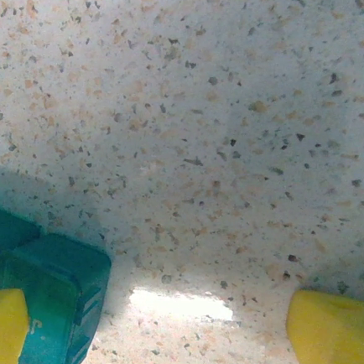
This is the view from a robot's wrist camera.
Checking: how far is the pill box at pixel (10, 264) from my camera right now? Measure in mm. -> It's about 91 mm away.
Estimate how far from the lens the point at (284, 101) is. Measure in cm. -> Looks like 8.7 cm.
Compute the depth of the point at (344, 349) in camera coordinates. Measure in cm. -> The point at (344, 349) sits about 7.2 cm away.
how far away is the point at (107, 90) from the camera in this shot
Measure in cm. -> The depth is 9.9 cm.
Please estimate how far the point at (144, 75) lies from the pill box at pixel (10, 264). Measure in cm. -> I'd say 6.7 cm.
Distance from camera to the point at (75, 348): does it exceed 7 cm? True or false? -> true
